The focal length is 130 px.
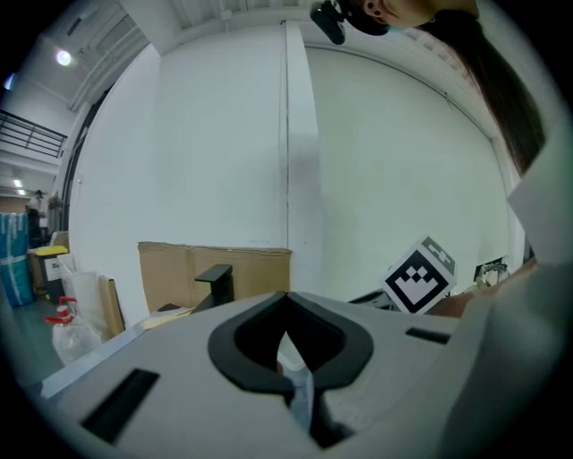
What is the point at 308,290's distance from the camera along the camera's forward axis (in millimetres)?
368

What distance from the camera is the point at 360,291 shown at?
1.911ft

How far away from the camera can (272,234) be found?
1.298ft

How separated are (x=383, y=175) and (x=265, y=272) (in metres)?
0.762

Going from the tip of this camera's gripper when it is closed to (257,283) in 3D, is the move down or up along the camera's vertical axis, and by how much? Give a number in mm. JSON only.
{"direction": "down", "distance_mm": 104}

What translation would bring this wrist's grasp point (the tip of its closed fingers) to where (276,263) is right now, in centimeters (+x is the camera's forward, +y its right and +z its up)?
(24.8, -3.5, -4.2)

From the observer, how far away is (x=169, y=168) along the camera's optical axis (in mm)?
406

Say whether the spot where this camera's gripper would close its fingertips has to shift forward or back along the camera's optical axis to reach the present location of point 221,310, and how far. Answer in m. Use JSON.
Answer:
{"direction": "back", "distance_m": 0.039}

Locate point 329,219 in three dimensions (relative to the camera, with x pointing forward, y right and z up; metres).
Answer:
(0.599, 0.200, 0.041)

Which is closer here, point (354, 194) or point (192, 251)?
point (192, 251)

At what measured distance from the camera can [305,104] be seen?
1.249ft

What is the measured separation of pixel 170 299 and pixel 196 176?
46.5cm

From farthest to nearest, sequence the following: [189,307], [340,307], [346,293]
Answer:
[346,293] → [189,307] → [340,307]

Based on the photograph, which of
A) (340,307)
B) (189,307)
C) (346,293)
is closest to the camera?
(340,307)

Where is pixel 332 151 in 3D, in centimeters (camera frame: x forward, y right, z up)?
(61.8, 23.7, 39.0)

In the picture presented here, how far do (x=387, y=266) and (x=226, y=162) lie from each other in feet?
2.839

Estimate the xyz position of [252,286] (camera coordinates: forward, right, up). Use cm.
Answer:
(36.1, -9.7, -16.6)

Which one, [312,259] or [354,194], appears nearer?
[312,259]

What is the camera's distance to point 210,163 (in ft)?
1.328

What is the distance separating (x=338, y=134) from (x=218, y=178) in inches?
25.64

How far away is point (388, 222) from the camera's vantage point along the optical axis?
0.610 m

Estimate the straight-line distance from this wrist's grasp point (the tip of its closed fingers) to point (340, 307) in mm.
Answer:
44

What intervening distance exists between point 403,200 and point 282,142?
0.722 meters

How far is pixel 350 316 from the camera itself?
6.3cm

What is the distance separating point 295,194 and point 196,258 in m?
0.361

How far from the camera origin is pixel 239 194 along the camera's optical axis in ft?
1.316

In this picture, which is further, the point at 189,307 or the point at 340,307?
the point at 189,307
